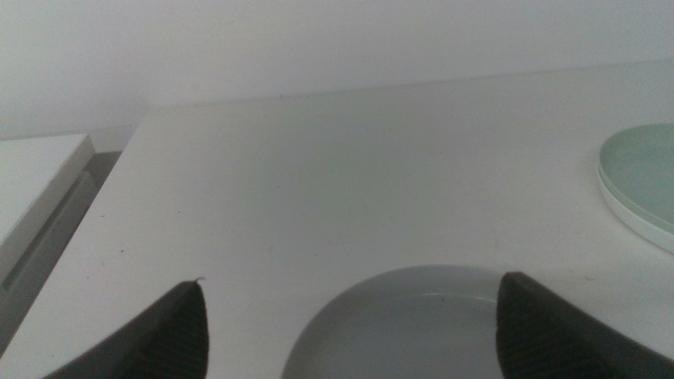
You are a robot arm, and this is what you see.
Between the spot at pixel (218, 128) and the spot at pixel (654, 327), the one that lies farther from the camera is the spot at pixel (218, 128).
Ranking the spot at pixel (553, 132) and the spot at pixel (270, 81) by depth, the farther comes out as the spot at pixel (270, 81).
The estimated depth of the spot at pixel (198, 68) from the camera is 58.1 cm.
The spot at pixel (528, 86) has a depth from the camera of 57.4 cm.
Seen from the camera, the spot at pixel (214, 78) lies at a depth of 58.9 cm.
